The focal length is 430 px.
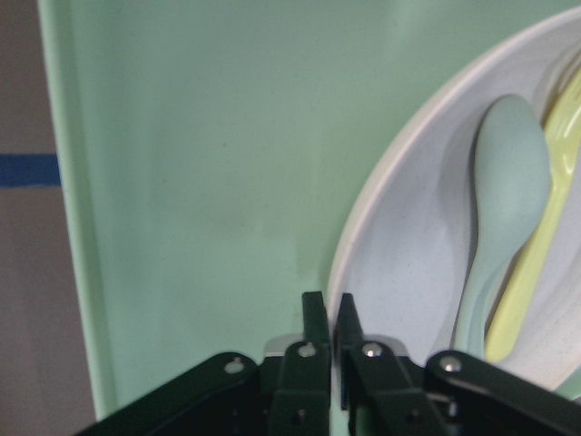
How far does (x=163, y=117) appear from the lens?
14.3cm

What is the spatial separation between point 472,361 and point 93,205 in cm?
12.4

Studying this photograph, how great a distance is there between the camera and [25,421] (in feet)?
0.510

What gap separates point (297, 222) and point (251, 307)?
41mm

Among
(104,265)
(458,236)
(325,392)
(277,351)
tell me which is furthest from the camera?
(458,236)

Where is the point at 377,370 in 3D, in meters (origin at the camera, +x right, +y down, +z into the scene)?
(0.019, 0.037, 0.103)

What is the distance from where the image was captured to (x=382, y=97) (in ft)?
0.575

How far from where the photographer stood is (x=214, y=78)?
14.6 centimetres

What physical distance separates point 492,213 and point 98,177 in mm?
162

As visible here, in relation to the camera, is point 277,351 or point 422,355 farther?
point 422,355

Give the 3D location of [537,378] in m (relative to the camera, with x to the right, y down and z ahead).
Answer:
(0.149, 0.100, 0.262)

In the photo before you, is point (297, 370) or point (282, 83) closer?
point (297, 370)

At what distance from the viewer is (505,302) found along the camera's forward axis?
228mm

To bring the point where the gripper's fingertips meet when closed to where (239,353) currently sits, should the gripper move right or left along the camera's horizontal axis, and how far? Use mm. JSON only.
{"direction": "left", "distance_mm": 27}

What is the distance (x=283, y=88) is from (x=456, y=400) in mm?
116

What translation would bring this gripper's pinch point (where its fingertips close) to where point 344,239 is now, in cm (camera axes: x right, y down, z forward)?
(0.8, -2.9, 1.4)

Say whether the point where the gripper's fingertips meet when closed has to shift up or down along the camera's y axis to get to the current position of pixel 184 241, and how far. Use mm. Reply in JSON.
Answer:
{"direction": "up", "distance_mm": 29}

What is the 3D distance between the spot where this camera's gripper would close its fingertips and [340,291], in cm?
1.3

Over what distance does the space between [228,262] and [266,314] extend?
0.105 ft

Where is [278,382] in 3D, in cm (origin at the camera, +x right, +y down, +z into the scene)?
(-0.5, 3.8, 9.8)

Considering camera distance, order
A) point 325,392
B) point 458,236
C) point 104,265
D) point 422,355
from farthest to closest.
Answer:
point 422,355
point 458,236
point 104,265
point 325,392

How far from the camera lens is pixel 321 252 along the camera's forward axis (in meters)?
0.186

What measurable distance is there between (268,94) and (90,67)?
0.059 m

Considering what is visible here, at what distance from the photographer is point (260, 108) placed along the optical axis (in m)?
0.156

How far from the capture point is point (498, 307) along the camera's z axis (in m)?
0.231

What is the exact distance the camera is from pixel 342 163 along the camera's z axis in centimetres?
17.7

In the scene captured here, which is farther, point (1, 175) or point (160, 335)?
point (160, 335)
